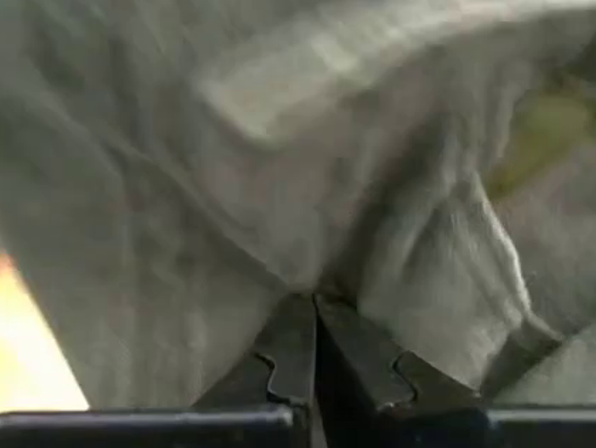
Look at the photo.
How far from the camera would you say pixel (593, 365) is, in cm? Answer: 10.0 cm from the camera.
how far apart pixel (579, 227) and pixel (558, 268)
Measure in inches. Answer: The distance is about 0.4 in.
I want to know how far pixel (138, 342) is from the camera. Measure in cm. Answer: About 12.7 cm.
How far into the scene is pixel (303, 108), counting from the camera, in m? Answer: Its depth is about 0.107 m.
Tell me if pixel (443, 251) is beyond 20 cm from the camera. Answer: No
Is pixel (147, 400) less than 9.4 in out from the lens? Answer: Yes
